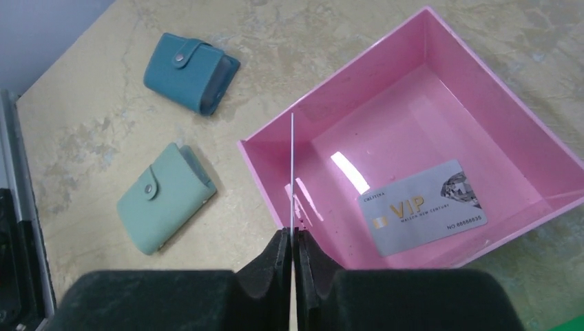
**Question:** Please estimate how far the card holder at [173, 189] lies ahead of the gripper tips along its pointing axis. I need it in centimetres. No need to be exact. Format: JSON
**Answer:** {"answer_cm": 14}

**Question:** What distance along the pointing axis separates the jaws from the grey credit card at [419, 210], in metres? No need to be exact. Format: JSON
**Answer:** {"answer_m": 0.07}

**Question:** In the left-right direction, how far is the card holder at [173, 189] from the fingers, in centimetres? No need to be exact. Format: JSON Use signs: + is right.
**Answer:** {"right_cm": -13}

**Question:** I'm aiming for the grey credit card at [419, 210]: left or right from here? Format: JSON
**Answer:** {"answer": "right"}

